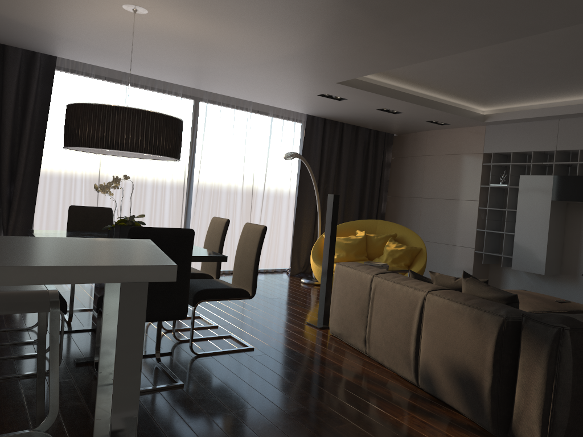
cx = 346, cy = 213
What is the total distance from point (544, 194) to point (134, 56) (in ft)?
16.7

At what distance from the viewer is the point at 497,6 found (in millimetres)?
3134

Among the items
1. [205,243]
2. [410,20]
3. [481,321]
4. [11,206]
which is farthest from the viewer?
[11,206]

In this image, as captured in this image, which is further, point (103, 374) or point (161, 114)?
point (161, 114)

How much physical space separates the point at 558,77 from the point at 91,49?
4.74 metres

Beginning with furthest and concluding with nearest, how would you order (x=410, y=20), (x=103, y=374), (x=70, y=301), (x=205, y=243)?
(x=205, y=243) → (x=70, y=301) → (x=410, y=20) → (x=103, y=374)

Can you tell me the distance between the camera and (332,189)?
823 centimetres

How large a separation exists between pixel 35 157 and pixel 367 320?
13.9 feet

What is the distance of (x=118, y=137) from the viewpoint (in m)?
3.36

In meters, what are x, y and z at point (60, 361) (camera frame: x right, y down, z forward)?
(-1.77, 0.91, 3.09)

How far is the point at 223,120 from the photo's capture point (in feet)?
23.7

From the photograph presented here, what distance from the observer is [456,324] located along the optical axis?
2971mm

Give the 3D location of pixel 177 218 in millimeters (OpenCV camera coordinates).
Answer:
(-2313, 72, 6867)

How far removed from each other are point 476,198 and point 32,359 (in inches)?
228

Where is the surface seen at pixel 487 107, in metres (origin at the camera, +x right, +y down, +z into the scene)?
(1.95, -1.47, 6.92)

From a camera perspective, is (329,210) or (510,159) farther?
(510,159)

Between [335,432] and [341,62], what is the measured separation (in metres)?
3.29

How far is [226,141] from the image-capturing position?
7.31 metres

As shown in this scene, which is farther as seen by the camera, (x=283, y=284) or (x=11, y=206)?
(x=283, y=284)

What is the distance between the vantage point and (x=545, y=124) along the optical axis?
653cm

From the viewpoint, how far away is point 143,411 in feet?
8.70

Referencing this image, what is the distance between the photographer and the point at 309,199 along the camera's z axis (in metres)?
7.94

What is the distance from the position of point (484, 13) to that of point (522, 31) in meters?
0.42
